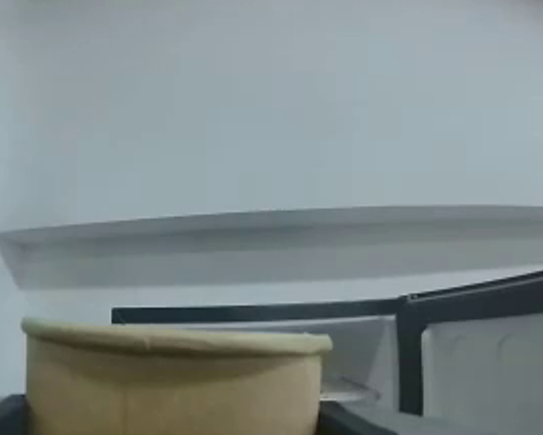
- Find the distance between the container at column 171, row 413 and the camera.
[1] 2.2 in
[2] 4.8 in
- 1
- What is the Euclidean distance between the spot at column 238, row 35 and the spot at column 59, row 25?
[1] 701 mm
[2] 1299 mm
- 1
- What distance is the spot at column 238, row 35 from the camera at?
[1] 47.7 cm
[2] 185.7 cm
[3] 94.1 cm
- 3
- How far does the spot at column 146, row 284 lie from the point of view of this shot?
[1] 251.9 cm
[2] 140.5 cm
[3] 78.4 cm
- 3
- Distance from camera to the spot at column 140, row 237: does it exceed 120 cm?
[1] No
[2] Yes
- 1
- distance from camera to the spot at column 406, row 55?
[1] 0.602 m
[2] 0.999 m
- 2
